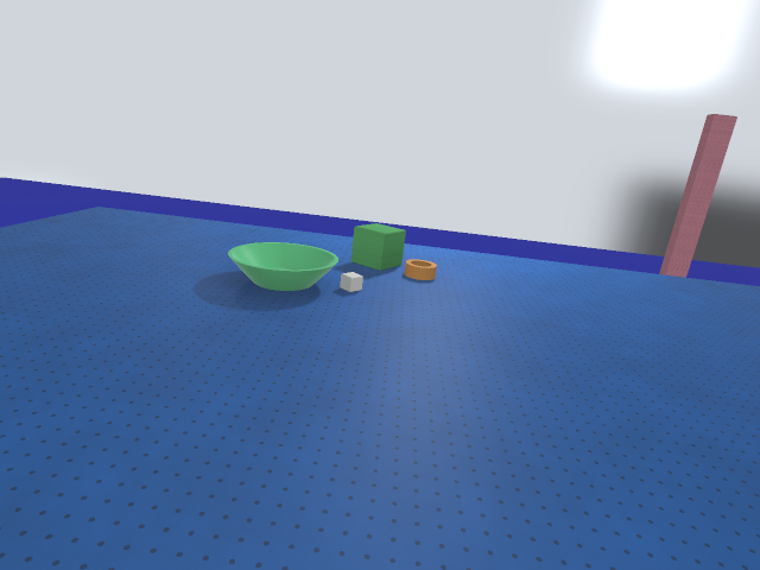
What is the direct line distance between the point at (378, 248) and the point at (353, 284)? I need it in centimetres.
12.4 cm

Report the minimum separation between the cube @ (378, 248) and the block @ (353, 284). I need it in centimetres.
9.6 cm

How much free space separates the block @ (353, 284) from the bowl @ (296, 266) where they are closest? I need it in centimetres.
1.4 cm

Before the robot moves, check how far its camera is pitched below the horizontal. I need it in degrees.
17 deg

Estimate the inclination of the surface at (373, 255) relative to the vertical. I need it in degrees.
0 deg

